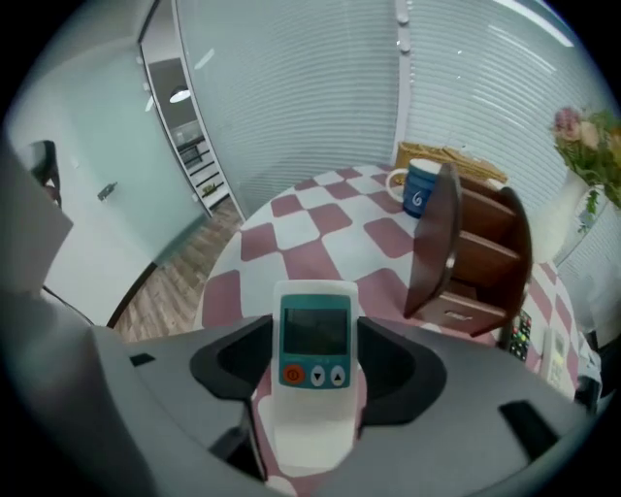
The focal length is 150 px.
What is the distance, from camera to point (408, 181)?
0.213 meters

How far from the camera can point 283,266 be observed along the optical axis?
0.679ft

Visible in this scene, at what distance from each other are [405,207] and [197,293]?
1.432 meters

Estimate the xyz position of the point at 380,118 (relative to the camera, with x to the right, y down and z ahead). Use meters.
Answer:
(0.221, -0.417, 0.362)

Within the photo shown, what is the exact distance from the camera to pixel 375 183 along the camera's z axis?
34.4 cm

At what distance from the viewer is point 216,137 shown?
683 millimetres

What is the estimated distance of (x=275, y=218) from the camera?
0.288 m

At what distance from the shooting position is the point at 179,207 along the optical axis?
4.362ft

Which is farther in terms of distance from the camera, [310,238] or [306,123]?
[306,123]

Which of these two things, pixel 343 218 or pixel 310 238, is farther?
pixel 343 218

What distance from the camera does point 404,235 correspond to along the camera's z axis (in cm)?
21.8

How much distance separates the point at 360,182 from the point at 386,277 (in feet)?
0.901

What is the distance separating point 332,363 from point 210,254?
5.171 ft

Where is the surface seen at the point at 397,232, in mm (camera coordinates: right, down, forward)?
(141, -24, 224)

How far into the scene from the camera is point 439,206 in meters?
0.131

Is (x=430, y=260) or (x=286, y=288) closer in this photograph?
(x=286, y=288)

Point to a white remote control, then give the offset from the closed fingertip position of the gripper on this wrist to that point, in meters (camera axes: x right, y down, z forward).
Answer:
[313,334], offset (0.008, 0.001, -0.024)

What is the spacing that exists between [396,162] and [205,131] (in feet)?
3.631

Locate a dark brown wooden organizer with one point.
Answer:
(476,253)
